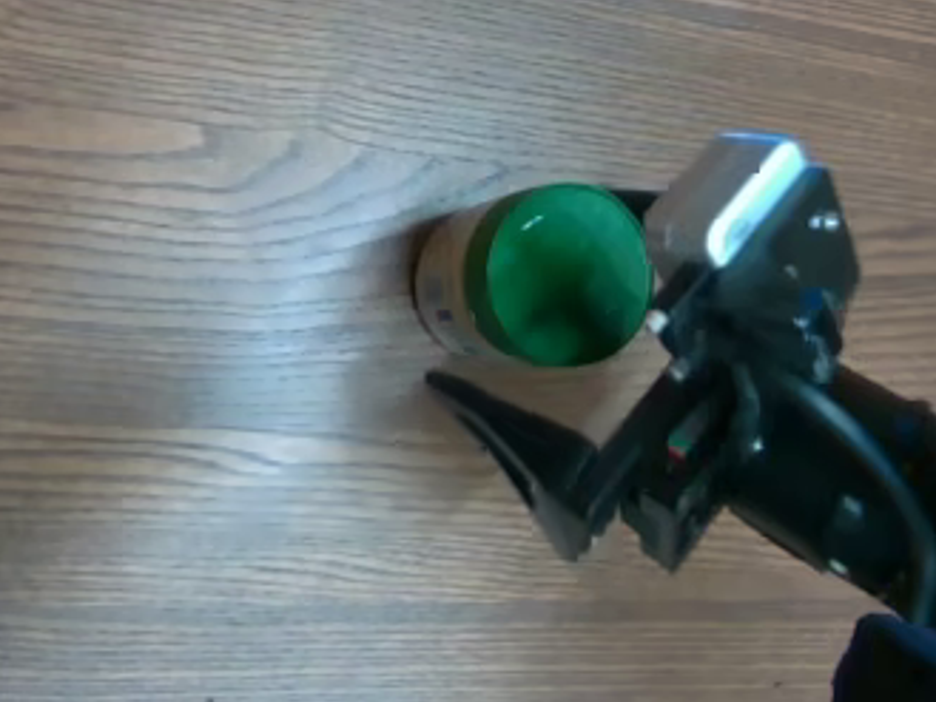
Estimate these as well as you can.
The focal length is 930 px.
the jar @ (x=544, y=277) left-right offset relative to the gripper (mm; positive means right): +51
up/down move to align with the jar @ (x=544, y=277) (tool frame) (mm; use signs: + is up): -55
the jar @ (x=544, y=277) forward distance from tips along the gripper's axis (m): 0.225
